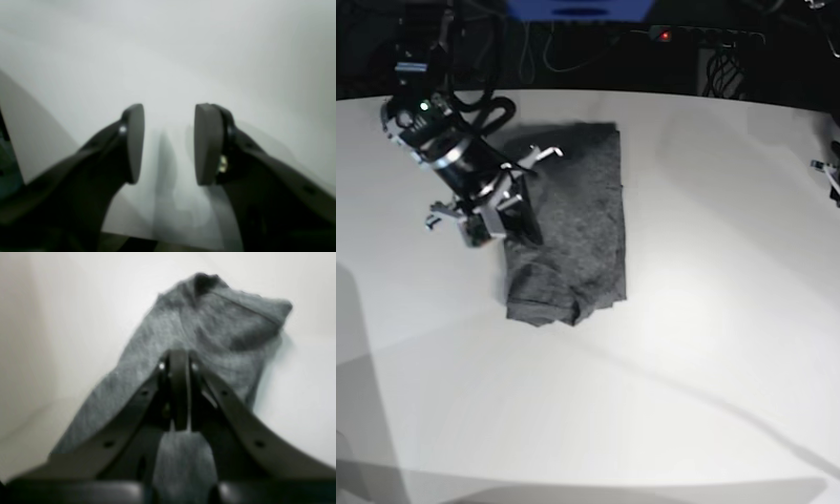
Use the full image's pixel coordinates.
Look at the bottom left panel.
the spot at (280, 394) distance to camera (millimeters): 195
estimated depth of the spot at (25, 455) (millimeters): 209
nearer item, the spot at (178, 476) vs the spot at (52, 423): spot at (178, 476)
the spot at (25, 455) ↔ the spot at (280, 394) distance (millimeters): 273
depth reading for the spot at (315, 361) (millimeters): 205
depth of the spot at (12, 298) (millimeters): 317
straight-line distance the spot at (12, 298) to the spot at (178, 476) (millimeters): 358
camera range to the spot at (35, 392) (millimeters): 239
